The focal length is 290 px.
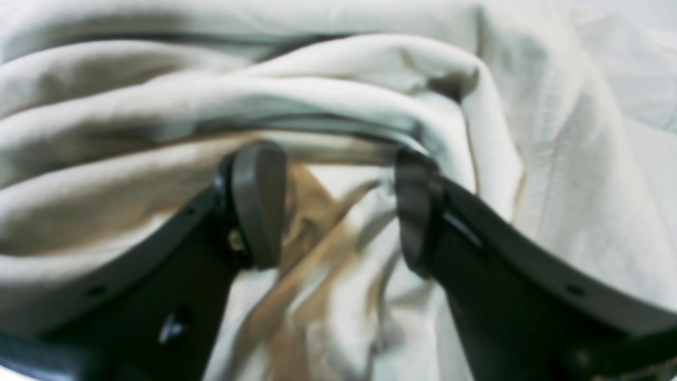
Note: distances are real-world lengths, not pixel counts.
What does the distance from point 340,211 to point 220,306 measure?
0.057 meters

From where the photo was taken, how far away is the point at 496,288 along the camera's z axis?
0.064 meters

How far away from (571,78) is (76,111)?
0.208m

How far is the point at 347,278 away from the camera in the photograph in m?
0.119

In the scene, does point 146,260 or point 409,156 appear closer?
point 146,260

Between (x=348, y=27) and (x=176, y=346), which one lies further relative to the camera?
(x=348, y=27)

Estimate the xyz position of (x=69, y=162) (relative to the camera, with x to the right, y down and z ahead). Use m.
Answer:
(-0.105, -0.011, 0.112)

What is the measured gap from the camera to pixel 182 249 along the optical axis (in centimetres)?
6.9

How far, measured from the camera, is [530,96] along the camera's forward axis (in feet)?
0.454

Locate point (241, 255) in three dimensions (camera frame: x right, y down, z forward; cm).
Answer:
(-3.1, 2.1, 9.3)

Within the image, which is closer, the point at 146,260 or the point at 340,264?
the point at 146,260

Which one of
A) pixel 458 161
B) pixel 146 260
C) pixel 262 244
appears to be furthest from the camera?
pixel 458 161

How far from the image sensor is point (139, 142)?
114 mm

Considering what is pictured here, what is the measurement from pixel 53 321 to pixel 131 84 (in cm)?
10.3

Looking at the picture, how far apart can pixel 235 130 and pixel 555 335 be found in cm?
11.6

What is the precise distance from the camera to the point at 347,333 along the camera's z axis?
0.371 feet

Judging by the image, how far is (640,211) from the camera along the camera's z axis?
0.130 meters

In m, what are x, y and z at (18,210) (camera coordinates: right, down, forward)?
(-0.117, 0.007, 0.104)

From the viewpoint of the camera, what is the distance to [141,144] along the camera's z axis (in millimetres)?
114

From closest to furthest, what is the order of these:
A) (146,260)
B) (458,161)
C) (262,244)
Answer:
(146,260)
(262,244)
(458,161)

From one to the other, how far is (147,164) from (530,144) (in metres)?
0.170

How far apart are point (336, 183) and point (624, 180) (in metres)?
0.133

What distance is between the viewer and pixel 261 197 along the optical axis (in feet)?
0.281
